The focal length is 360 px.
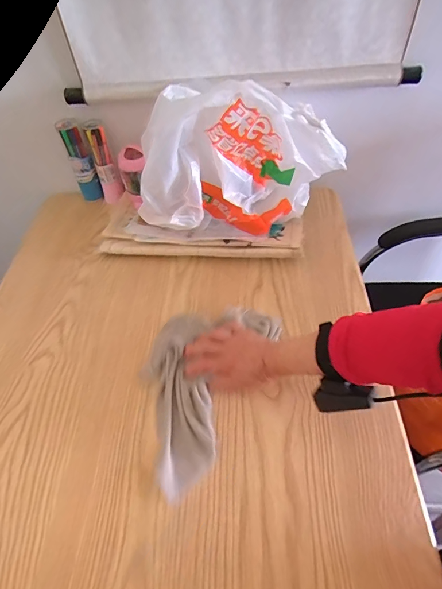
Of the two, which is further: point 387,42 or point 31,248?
point 31,248

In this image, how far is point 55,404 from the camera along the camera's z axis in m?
0.544

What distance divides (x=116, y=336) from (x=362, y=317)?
397 mm

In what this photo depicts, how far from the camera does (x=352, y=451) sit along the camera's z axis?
0.473 metres

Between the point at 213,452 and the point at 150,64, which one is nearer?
the point at 213,452

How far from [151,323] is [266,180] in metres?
0.336

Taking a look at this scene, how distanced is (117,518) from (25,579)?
0.112 metres

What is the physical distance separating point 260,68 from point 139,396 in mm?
621

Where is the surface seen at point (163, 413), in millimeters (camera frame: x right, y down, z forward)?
(-83, 171, 524)

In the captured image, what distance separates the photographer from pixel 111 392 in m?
0.552

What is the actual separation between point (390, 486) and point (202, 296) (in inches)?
15.51

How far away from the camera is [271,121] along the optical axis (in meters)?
0.581

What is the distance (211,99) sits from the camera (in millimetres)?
532

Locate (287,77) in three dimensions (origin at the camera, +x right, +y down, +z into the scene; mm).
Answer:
(128, -417, 696)

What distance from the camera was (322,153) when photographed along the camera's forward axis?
0.634 meters

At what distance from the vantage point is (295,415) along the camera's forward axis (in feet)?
1.666

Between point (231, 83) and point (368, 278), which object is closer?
point (231, 83)

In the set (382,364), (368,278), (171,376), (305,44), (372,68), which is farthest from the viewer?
(368,278)

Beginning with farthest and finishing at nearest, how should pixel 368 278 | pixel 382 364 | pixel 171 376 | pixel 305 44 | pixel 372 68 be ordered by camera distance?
pixel 368 278
pixel 372 68
pixel 305 44
pixel 171 376
pixel 382 364

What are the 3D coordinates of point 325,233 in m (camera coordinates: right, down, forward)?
(0.218, -0.126, 0.753)

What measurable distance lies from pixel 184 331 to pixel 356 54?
0.605 meters

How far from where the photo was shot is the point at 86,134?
73.3cm

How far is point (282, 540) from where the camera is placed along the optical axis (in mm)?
420
